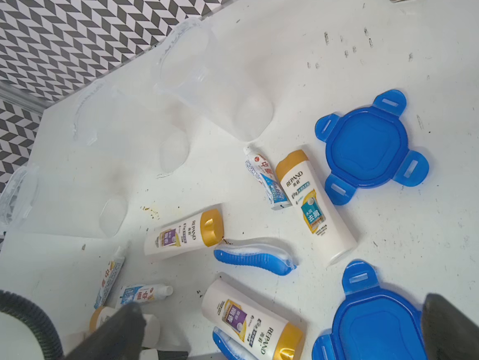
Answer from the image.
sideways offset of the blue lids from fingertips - Right 11 centimetres.
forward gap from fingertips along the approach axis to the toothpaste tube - 22 centimetres.
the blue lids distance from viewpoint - 29 centimetres.
